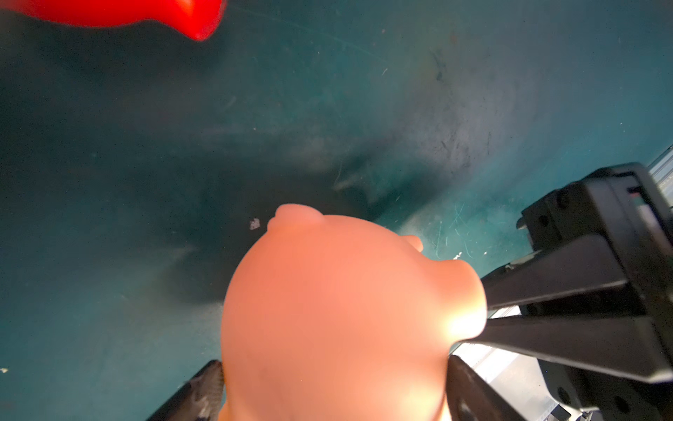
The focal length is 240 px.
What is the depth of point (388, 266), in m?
0.082
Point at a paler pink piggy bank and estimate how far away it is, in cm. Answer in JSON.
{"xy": [347, 316], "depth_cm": 7.5}
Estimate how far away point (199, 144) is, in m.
0.112
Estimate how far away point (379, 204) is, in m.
0.167
